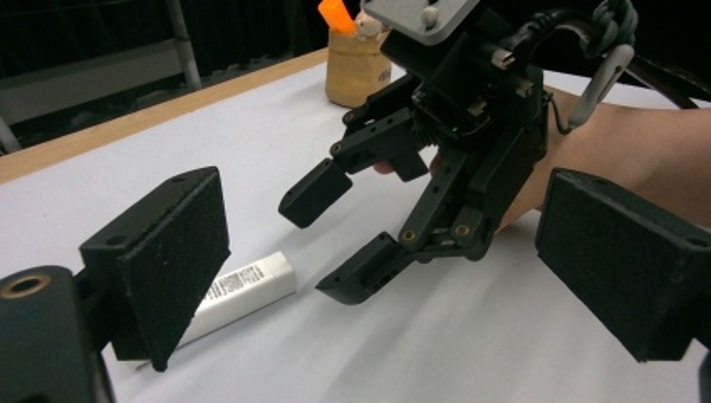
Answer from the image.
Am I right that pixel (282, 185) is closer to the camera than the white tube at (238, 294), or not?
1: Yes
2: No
2
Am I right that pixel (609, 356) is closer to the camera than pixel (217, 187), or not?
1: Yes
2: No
2
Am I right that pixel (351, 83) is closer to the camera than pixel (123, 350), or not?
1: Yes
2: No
2
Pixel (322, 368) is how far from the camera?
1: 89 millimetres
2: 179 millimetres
2
